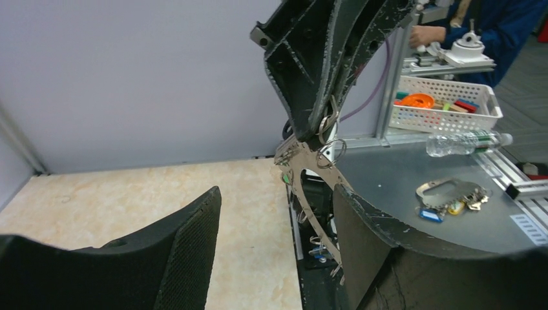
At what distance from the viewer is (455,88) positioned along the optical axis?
0.912 m

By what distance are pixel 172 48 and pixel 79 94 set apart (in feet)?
0.910

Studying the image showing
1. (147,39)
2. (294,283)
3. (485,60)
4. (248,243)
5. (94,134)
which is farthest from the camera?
(485,60)

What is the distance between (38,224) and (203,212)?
2.508 ft

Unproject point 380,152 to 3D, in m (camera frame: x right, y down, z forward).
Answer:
(0.286, -0.006, 0.784)

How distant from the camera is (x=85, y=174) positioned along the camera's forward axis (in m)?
0.771

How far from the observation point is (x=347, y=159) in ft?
2.521

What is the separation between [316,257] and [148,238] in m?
0.508

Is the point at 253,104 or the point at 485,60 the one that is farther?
the point at 485,60

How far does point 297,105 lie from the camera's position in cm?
17.7

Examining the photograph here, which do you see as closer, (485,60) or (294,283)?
(294,283)

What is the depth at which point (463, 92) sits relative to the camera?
2.979ft

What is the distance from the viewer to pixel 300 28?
19.1 centimetres

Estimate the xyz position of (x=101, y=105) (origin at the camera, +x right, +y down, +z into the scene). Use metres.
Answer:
(-0.462, -0.129, 0.721)

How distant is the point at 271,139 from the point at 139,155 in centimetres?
39.7

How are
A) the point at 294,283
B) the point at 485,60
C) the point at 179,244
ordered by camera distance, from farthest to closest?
the point at 485,60 → the point at 294,283 → the point at 179,244

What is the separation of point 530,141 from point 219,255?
250.9 centimetres

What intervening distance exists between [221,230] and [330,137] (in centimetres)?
49.1

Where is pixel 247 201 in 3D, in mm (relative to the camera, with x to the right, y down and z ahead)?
(-73, 112, 668)

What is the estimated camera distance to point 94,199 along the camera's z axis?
0.693 meters

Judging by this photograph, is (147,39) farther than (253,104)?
No

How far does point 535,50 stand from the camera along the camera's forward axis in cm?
340.8

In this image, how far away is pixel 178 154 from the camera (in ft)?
2.739
